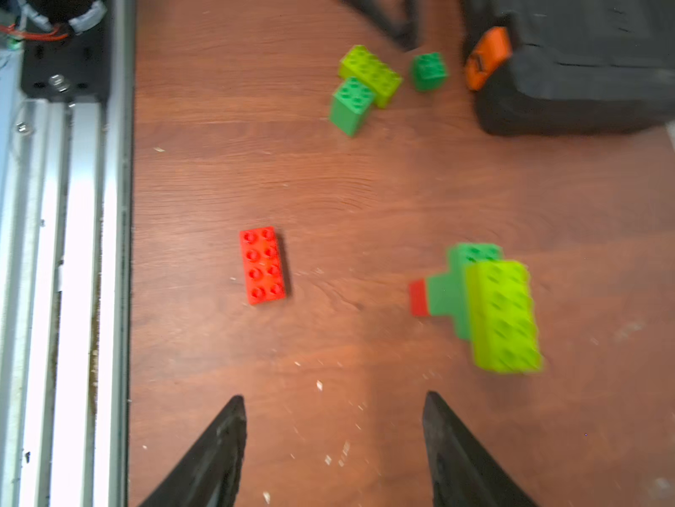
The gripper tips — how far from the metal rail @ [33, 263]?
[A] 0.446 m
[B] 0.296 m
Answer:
B
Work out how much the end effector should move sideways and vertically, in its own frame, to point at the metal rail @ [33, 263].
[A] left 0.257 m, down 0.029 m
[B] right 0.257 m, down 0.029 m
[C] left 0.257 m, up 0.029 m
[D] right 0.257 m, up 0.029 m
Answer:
A
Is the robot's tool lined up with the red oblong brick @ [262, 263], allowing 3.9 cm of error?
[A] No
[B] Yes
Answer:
A
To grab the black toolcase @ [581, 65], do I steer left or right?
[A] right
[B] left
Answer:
A
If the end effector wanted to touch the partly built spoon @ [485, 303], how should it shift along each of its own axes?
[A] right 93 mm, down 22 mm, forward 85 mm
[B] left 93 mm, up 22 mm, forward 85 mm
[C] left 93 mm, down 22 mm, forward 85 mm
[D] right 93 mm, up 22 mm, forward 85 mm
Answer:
A
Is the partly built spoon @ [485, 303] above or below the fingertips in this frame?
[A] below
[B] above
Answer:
B
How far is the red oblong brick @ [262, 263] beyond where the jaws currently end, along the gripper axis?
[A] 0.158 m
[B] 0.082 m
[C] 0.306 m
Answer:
A
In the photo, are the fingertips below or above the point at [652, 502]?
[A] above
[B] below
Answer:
A
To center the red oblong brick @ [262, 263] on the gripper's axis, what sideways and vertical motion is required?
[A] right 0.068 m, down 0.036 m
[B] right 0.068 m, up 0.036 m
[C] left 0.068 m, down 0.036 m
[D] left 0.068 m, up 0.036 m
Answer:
C
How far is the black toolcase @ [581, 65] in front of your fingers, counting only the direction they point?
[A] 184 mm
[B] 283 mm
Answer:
B
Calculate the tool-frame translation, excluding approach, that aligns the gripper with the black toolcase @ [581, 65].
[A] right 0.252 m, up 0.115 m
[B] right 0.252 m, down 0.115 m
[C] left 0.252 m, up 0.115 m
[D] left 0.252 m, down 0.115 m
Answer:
A
